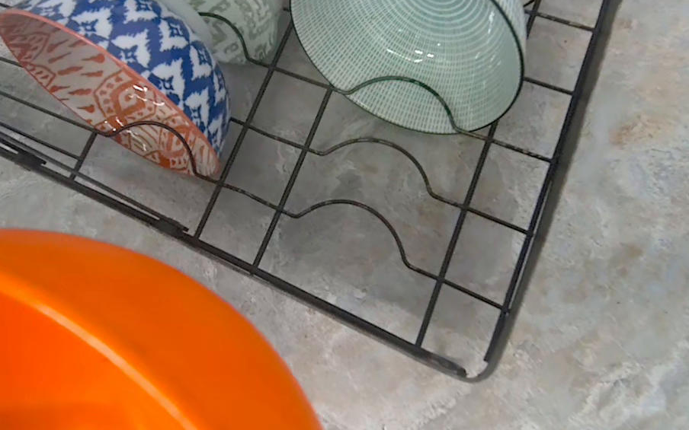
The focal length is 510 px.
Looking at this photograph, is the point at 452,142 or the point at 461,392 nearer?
the point at 461,392

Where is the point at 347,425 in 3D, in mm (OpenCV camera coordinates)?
(1, 99, 263)

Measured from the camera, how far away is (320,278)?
0.925ft

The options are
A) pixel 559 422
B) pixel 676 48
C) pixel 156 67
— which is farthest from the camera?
pixel 676 48

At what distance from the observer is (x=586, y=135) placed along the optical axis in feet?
0.900

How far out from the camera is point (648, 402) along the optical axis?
0.241 m

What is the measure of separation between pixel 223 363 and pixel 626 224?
0.813 feet

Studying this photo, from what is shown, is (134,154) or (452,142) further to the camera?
(134,154)

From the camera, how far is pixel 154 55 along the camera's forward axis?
211mm

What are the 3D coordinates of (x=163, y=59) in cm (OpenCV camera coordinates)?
(-7.6, -6.1, 21.4)

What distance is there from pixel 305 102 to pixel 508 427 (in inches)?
7.81

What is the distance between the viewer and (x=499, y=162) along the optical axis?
0.914 ft

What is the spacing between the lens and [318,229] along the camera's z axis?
288 mm

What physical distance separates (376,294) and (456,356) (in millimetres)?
50

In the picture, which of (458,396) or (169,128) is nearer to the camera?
(458,396)

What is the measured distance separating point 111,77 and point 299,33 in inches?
4.72

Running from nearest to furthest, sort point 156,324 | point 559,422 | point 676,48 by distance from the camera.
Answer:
1. point 156,324
2. point 559,422
3. point 676,48

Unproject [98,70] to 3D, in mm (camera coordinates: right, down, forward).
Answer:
(-141, -78, 290)

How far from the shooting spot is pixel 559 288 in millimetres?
259

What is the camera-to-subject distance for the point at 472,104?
0.855 ft

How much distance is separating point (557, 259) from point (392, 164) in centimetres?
9.9

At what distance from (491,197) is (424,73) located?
0.236ft

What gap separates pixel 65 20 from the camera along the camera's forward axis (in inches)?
7.90
